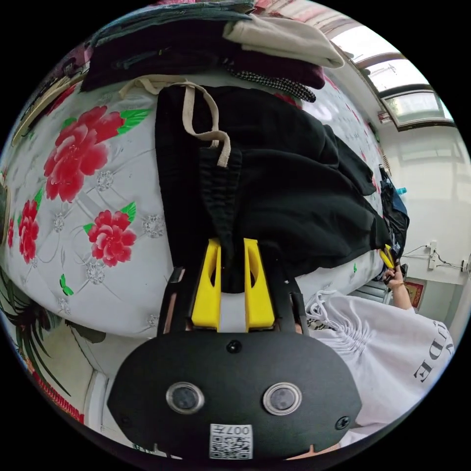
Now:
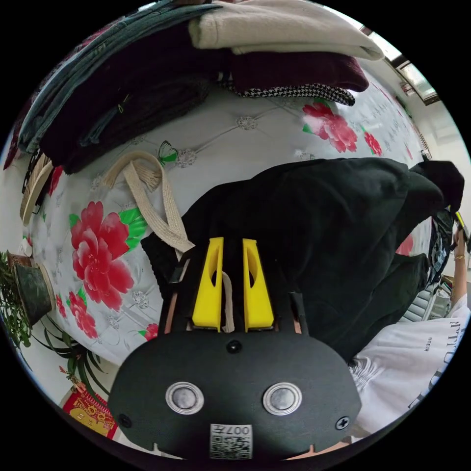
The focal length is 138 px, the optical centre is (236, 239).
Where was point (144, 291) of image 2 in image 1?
[113, 170]
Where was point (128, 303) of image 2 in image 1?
[88, 187]
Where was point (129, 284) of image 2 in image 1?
[100, 164]
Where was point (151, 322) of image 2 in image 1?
[104, 207]
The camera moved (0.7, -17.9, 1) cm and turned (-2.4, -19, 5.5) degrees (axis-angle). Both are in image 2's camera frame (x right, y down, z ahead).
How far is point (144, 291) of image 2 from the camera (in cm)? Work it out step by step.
In image 1: (113, 170)
Lens distortion: too large to triangulate
Depth ≈ 18.1 cm
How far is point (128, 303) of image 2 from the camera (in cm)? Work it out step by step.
In image 1: (88, 187)
Lens distortion: too large to triangulate
Depth ≈ 18.0 cm
